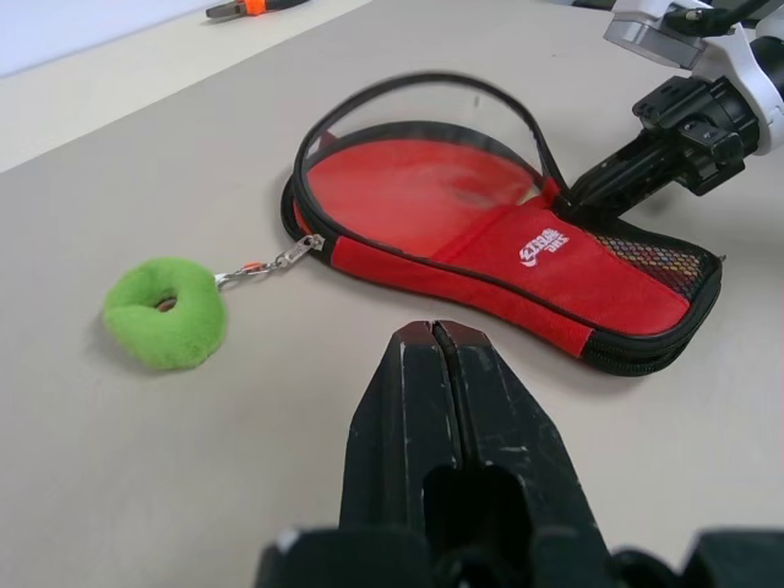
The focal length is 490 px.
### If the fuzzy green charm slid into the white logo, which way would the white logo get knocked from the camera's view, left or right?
Right.

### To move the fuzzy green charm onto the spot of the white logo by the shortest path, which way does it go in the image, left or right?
Right.

